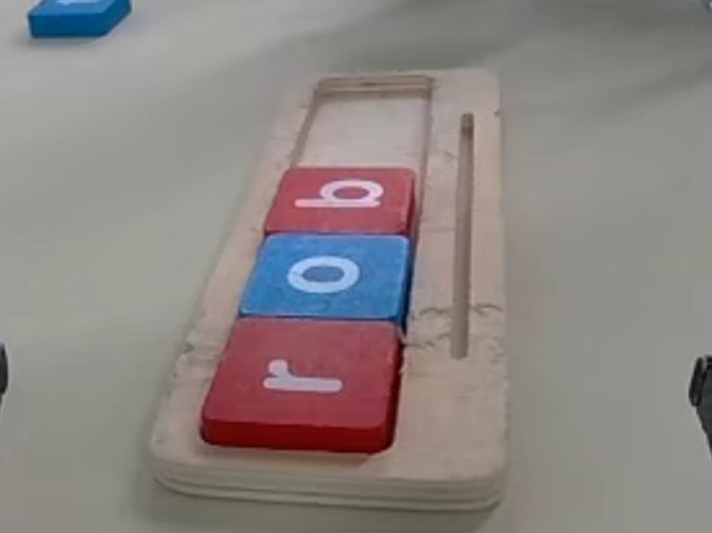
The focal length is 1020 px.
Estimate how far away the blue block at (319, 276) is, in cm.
19.7
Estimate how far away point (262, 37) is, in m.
0.341
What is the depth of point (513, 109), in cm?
27.8
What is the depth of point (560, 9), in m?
0.332
